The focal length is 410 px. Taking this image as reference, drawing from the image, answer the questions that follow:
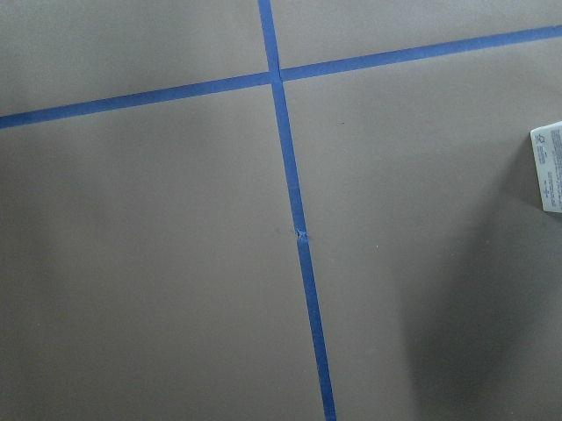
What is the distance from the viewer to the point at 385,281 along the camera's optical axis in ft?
1.150

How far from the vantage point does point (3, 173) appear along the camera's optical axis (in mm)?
341

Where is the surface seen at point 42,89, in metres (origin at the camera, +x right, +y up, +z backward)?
(-0.197, 0.102, -0.336)

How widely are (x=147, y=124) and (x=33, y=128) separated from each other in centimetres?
9.4

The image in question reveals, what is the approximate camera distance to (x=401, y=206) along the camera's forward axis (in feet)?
1.133

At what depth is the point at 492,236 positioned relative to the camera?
34.8 centimetres

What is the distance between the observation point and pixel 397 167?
34.3 centimetres

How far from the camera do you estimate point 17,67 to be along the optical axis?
33.5 centimetres

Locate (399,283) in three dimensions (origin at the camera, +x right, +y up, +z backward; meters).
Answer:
(0.102, -0.061, -0.351)

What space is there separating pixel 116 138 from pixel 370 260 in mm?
237

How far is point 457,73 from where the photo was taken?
0.337 meters

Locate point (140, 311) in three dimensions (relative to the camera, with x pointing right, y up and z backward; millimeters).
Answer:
(-121, -85, -351)

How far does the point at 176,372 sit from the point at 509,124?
0.353m

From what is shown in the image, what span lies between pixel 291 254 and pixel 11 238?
0.238m

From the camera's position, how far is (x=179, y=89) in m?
0.337

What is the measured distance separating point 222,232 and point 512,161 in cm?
25.1

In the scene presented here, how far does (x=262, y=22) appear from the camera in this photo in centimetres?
33.3

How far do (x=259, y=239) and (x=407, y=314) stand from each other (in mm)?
143
